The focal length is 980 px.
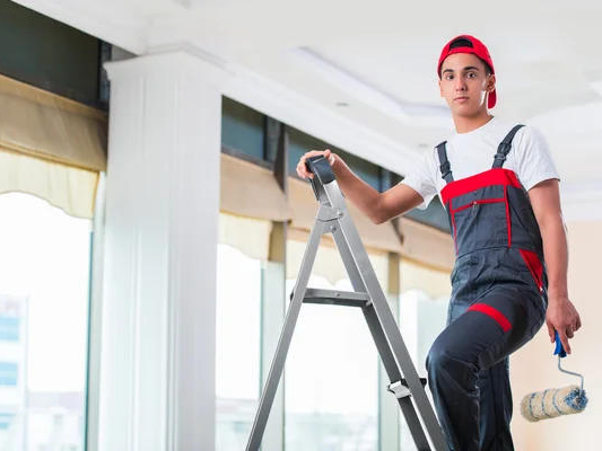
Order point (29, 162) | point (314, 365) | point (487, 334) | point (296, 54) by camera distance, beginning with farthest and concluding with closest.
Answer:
point (314, 365), point (296, 54), point (29, 162), point (487, 334)

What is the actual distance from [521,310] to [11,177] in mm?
2560

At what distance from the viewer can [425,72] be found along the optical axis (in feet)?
18.6

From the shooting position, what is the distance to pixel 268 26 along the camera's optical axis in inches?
174

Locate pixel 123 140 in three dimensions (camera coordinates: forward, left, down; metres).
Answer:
(4.50, 0.81, -0.39)

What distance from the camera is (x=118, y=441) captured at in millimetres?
4339

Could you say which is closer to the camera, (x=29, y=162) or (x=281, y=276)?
(x=29, y=162)

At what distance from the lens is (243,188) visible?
17.9 feet

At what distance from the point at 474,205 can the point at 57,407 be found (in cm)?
265

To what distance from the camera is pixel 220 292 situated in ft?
17.6

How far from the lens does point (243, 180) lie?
546 centimetres

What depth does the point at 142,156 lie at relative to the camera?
4453 mm

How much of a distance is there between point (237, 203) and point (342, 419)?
203 centimetres

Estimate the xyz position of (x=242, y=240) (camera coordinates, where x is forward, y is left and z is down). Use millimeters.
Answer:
(5461, 328, 85)

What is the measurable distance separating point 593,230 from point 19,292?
5746mm

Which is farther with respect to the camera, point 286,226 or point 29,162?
point 286,226

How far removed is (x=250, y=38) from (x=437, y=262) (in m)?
3.86

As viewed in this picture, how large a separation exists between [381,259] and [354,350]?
2.68ft

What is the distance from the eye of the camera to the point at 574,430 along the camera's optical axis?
8.32 meters

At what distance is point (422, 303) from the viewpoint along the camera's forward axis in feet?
26.2

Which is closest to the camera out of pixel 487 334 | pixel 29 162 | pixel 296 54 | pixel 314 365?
pixel 487 334

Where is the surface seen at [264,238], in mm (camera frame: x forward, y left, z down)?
(5691, 210, 75)

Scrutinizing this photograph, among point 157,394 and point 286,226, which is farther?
point 286,226
